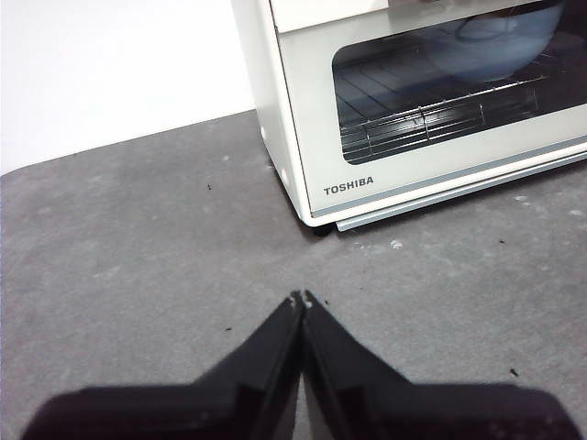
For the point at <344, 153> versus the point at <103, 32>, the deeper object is the point at <103, 32>.
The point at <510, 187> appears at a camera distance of 15 inches.
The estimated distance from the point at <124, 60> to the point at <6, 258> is 14 inches.
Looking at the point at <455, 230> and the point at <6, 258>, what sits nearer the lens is the point at <455, 230>.
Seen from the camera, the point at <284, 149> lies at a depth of 13 inches.
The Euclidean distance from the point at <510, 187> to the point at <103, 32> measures 23 inches.
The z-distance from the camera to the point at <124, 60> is 25 inches.
